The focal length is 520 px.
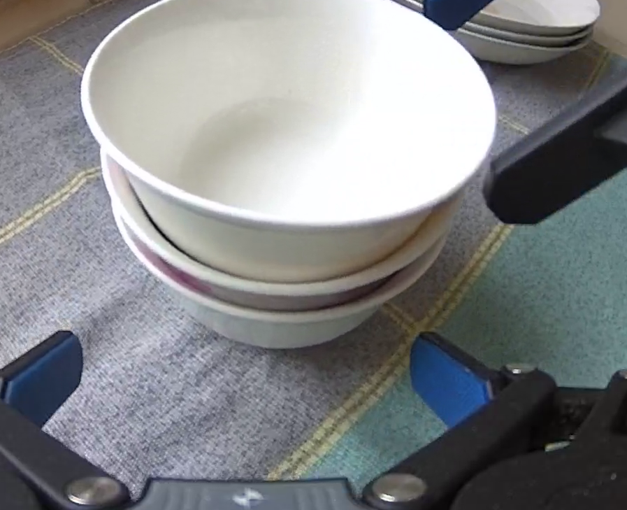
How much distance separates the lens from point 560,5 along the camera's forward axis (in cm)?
33.2

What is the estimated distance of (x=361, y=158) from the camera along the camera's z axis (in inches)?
6.71

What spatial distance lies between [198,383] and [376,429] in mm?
62

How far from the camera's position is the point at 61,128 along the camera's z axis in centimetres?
24.2

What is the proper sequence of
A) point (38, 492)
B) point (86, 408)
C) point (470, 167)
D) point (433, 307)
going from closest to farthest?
point (38, 492), point (470, 167), point (86, 408), point (433, 307)

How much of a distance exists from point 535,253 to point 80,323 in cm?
19.0

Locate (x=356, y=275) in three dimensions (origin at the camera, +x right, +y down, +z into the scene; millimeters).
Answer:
(10, 5, 123)

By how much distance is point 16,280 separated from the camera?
18.6cm

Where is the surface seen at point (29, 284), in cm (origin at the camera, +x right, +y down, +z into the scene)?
(-11.2, 1.3, 18.6)

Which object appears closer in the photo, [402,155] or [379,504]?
[379,504]

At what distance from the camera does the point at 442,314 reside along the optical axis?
7.75 inches

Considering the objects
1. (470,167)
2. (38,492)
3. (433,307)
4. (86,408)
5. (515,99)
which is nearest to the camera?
(38,492)

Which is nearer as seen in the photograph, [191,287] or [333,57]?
[191,287]

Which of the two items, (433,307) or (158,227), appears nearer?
(158,227)

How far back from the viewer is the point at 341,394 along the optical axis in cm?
17.3

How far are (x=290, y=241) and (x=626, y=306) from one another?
18.0 cm

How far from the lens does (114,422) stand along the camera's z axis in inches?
6.25

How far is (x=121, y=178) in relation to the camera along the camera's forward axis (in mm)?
131

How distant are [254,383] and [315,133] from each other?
0.088 metres

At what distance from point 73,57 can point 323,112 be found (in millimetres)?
201

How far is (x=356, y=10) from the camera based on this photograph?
0.537 feet

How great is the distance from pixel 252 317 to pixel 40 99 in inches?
8.47

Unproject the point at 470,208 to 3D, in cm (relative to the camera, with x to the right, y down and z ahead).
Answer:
(7.2, -2.0, 23.2)
